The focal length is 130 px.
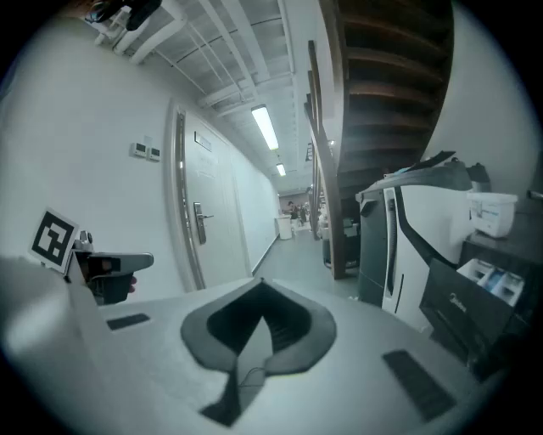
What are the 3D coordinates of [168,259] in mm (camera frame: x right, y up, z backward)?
(-637, -275, -698)

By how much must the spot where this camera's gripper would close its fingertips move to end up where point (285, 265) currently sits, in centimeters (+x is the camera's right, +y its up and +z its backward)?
(34.9, -79.3, -205.7)

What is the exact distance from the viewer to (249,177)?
7.912ft

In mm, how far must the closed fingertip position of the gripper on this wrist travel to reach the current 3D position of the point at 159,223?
880

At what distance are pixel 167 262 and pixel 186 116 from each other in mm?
1197

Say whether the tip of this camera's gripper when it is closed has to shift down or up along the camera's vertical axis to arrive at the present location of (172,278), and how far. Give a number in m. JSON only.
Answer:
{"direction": "down", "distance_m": 0.351}

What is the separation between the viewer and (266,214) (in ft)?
10.596

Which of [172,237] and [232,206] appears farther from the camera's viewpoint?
[232,206]

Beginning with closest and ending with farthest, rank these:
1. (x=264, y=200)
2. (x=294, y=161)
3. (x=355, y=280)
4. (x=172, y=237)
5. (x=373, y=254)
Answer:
(x=373, y=254) < (x=172, y=237) < (x=355, y=280) < (x=264, y=200) < (x=294, y=161)

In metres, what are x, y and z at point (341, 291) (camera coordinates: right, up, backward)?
(0.812, -0.801, -1.150)

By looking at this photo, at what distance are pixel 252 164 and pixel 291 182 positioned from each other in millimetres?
1633

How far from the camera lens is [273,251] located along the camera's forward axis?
300.2 cm

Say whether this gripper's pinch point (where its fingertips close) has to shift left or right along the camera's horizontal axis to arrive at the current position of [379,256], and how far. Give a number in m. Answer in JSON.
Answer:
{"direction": "right", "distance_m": 0.664}

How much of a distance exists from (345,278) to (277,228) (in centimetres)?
294.1

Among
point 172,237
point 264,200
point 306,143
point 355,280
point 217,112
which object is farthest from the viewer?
point 264,200

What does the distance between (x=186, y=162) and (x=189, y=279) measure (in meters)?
0.900

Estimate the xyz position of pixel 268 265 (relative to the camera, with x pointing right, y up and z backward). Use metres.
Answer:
(0.046, -0.887, -2.281)

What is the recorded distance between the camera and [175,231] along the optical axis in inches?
30.36

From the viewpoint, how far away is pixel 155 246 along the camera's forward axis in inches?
24.69

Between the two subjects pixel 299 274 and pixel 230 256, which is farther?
pixel 299 274

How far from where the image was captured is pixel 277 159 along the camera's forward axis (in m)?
3.390

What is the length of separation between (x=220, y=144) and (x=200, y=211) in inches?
38.57

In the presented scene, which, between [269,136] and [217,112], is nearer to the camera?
[217,112]

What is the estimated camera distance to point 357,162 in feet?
3.963

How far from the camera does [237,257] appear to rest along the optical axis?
5.148 ft

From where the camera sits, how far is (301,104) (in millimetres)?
1479

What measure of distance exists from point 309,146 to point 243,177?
6.228 ft
